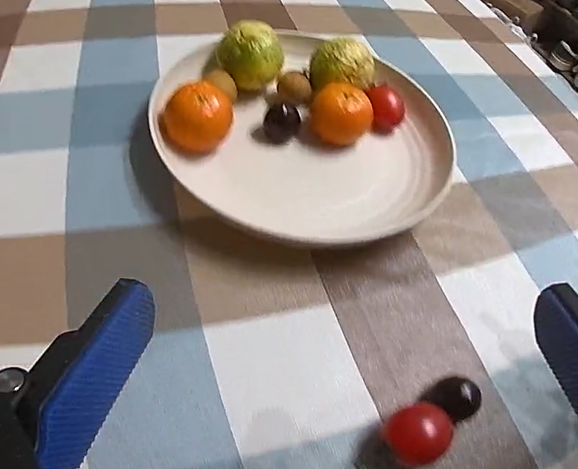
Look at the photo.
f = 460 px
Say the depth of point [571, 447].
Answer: 224 mm, roughly.
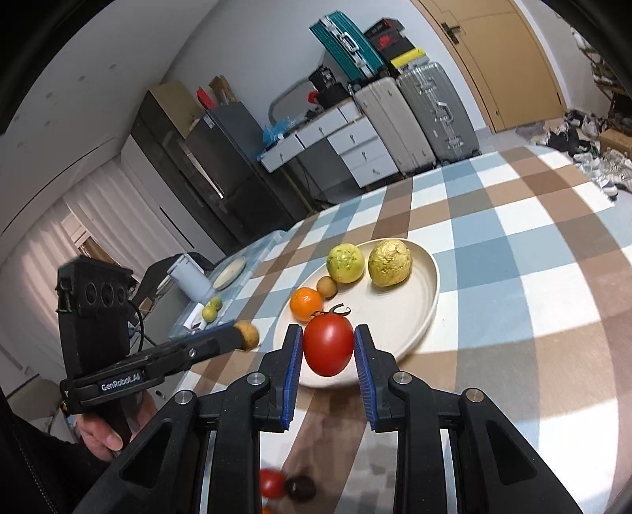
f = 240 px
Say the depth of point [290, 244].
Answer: 606 mm, roughly.
